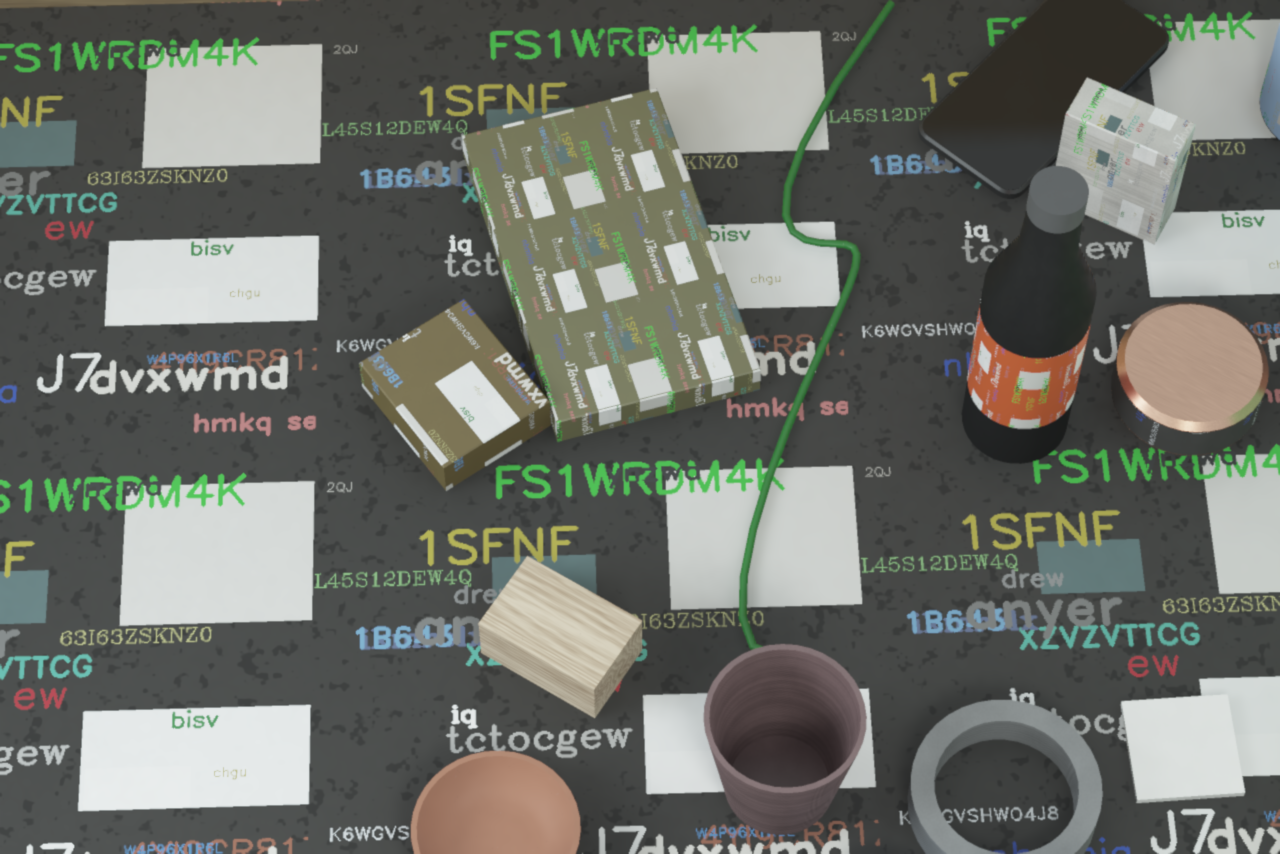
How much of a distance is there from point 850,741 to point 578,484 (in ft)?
0.790

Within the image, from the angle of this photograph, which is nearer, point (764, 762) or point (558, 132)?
point (764, 762)

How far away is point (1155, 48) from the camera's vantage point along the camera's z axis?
2009 mm

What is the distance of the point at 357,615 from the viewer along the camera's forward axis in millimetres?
1829

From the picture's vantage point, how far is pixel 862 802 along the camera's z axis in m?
1.774

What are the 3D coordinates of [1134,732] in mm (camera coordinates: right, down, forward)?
(265, 164, 1790)

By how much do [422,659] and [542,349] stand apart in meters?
0.195

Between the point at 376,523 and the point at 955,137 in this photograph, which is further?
the point at 955,137

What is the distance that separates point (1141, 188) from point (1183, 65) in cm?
13.8

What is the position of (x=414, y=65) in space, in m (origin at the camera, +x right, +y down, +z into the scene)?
(-0.136, -0.218, 2.013)

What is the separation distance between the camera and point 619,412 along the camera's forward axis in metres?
1.874

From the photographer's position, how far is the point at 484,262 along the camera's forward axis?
6.374ft

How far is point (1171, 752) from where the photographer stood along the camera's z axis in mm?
1784

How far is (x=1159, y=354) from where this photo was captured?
1.871 m

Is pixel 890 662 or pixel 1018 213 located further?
pixel 1018 213

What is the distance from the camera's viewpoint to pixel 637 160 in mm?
1951

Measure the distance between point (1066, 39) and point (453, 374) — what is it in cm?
43.8

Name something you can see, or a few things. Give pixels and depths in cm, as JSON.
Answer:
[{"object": "block", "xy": [561, 636], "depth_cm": 178.3}, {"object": "box", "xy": [610, 264], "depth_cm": 191.5}]
